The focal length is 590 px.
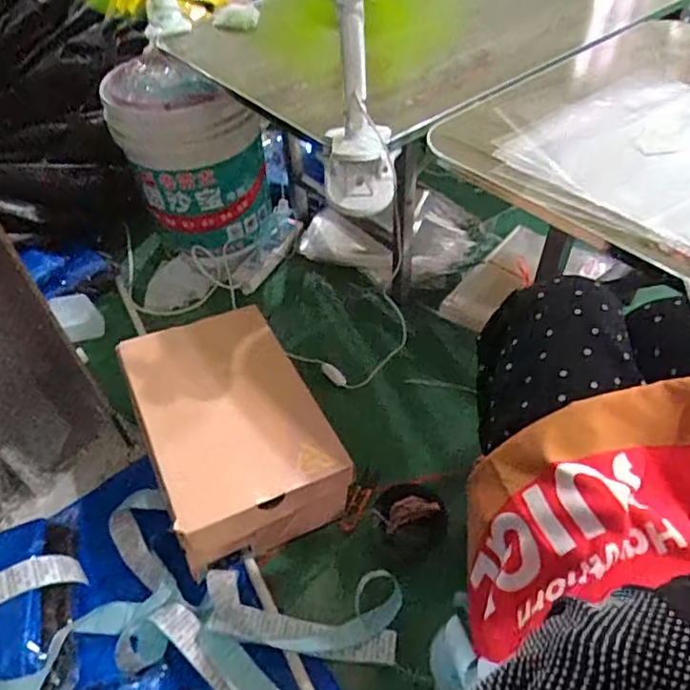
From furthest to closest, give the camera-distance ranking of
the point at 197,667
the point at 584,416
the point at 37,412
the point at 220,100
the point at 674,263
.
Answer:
1. the point at 220,100
2. the point at 37,412
3. the point at 197,667
4. the point at 674,263
5. the point at 584,416

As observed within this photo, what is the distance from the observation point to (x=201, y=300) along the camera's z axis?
1248 mm

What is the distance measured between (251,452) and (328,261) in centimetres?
64.2

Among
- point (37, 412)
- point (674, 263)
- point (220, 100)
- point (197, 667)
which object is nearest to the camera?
point (674, 263)

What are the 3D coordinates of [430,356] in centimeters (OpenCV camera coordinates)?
(16.4, 2.3, 112.7)

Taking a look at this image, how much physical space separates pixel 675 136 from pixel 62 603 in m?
1.11

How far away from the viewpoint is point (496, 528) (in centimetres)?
46.0

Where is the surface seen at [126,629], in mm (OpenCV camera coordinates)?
(-292, 380, 785)

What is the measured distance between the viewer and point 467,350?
1.14m

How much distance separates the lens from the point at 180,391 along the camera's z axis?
938mm

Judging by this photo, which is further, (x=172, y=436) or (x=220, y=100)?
(x=220, y=100)

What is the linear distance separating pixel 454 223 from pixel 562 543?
111.7 cm

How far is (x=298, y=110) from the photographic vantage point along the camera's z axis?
2.965 feet

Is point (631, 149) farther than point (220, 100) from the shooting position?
No

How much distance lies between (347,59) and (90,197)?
32.47 inches

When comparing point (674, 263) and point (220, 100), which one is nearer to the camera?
point (674, 263)

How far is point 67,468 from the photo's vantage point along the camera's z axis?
1.01 meters

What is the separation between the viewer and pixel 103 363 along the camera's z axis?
3.997 feet

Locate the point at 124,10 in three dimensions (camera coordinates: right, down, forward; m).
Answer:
(-0.561, -0.852, 1.494)

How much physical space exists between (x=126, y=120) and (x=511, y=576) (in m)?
1.06

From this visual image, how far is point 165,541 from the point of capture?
0.82m

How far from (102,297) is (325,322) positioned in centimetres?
48.5

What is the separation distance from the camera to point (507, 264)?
1242 mm
